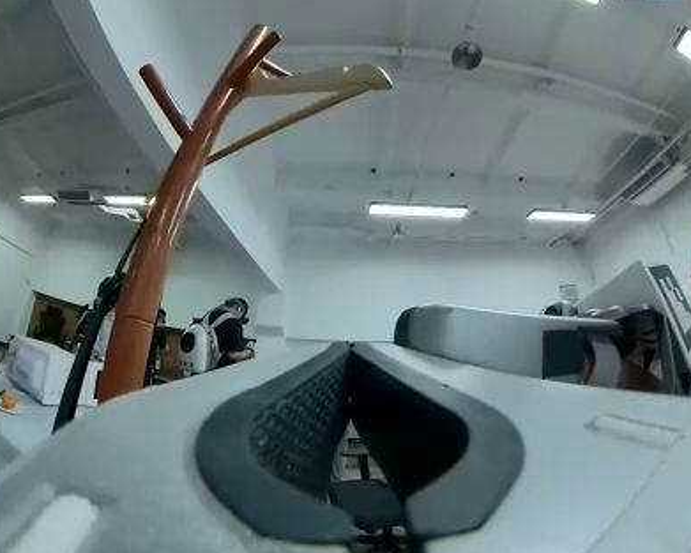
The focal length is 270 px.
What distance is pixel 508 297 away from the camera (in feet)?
13.06

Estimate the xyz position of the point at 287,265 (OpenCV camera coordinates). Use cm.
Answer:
(-88.8, -14.8, 403.6)

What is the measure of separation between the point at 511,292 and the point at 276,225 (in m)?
3.78

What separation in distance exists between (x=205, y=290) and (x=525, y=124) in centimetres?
474.7

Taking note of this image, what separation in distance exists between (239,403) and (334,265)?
13.069 feet

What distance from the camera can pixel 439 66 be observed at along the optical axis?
1.74 metres

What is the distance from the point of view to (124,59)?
66.1 cm

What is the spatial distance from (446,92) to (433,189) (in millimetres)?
1350

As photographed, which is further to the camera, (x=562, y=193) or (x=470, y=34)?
(x=562, y=193)

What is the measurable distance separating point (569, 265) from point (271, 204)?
17.071 ft

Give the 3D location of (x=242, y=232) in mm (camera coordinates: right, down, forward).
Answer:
(-939, -381, 2322)

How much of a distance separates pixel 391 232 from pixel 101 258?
4.93 metres

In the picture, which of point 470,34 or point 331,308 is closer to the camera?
point 470,34

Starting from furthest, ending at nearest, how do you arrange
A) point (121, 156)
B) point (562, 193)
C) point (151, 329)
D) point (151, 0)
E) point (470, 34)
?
point (562, 193) → point (121, 156) → point (470, 34) → point (151, 0) → point (151, 329)

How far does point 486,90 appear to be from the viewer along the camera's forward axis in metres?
1.82

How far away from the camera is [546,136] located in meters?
2.35

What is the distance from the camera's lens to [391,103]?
215.6cm

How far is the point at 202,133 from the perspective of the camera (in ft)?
0.76

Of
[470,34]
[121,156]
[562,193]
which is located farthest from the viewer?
[562,193]

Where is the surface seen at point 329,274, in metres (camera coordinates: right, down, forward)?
(-0.237, -0.022, 4.018)

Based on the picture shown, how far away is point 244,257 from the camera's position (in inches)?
103.80

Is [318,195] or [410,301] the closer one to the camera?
[318,195]

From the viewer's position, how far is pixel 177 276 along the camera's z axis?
3.84 meters
